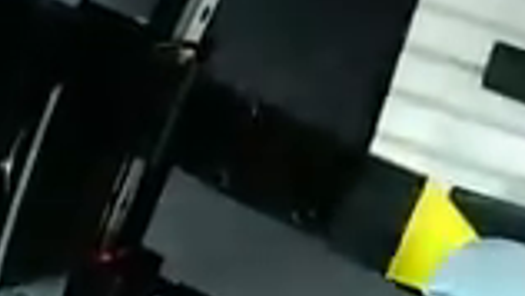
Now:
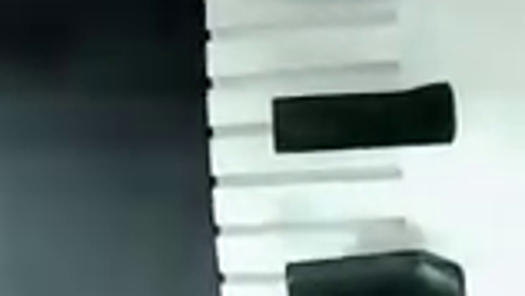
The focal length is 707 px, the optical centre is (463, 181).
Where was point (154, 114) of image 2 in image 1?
[344, 9]
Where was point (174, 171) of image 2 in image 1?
[344, 67]
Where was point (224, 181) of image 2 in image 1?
[398, 93]
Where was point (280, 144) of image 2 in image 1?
[487, 82]
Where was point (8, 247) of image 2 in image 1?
hidden
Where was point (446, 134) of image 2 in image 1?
out of view
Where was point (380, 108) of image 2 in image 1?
out of view
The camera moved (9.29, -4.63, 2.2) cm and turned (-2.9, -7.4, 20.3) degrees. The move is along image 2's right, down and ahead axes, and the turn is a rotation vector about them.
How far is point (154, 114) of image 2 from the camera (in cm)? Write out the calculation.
Same point in image 1: (344, 9)
Lens distortion: too large to triangulate
Depth by eye ≈ 28.3 cm
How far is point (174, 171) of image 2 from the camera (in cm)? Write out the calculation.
Same point in image 1: (344, 67)
Lens distortion: too large to triangulate
Depth by eye ≈ 28.3 cm
